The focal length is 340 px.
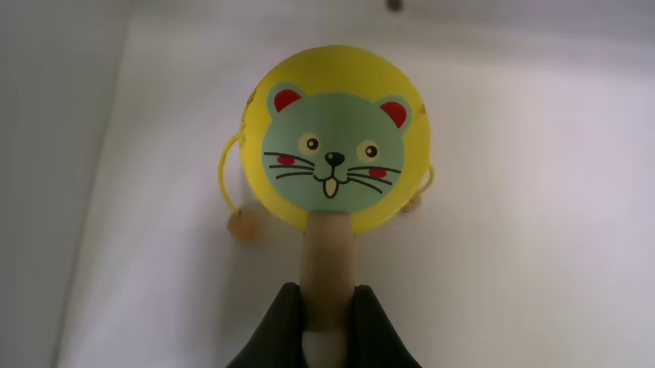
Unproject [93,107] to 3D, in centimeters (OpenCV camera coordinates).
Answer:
(-8.3, -2.9, 11.9)

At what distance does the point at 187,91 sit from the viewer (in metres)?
0.13

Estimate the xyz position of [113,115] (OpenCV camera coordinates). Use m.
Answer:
(-0.082, -0.028, 0.128)

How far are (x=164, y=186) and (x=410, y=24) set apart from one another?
0.13 metres

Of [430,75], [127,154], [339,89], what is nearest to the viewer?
[339,89]

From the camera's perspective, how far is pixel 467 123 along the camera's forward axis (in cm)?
14.6

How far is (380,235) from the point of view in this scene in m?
0.13

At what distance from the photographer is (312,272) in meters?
0.09

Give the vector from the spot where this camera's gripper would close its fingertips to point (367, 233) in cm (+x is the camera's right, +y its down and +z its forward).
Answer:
(1.6, -1.2, 3.2)

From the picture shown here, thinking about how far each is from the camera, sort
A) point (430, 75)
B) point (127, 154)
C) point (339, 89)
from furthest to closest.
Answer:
1. point (430, 75)
2. point (127, 154)
3. point (339, 89)

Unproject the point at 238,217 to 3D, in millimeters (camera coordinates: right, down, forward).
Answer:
(-33, 11, 126)

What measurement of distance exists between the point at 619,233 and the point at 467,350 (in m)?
0.09

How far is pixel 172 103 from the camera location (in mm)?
132

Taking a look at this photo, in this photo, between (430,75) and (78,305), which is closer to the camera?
(78,305)

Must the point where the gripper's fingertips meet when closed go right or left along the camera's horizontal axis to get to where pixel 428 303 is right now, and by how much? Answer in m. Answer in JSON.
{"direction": "right", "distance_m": 0.039}

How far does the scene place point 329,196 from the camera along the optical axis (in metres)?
0.10

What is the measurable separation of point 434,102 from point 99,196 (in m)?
0.14

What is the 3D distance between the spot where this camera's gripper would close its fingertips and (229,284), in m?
0.04

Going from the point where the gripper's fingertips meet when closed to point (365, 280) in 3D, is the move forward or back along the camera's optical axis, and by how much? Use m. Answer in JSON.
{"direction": "forward", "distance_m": 0.027}

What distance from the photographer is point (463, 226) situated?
135 mm

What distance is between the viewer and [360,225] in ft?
0.32

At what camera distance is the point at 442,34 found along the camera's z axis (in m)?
0.15

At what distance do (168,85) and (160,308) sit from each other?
8.5cm

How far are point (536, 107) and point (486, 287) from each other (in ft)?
0.28

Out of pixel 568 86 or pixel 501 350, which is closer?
pixel 501 350

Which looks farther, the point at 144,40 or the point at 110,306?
the point at 144,40
